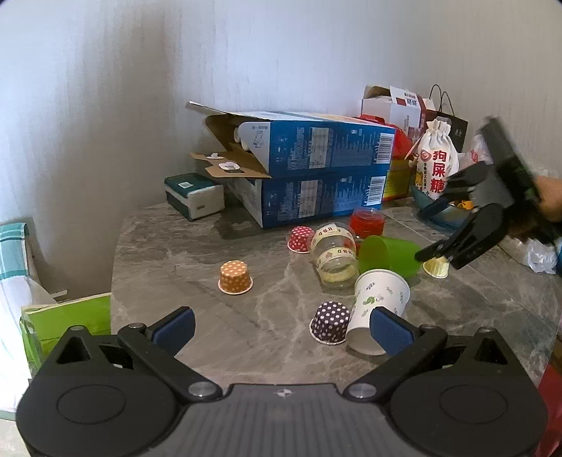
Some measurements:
Would you say the spot at (206,63) or the spot at (270,404) is farther from the camera? Reply in plain English.
The spot at (206,63), I'd say.

Along the viewing direction, how far away is the spot at (64,129)? Reply in plain English.
About 45.8 centimeters.

Is the distance from the camera to the spot at (338,335) smaller than the distance from the camera to the spot at (443,453)?
No

Who is nearer to the camera, the spot at (252,309) or the spot at (236,102)? Reply in plain English.
I'd say the spot at (252,309).

Please compute the straight-line distance between the spot at (338,335) and the spot at (443,453). Reply in plain English.
Around 27.5 centimeters.

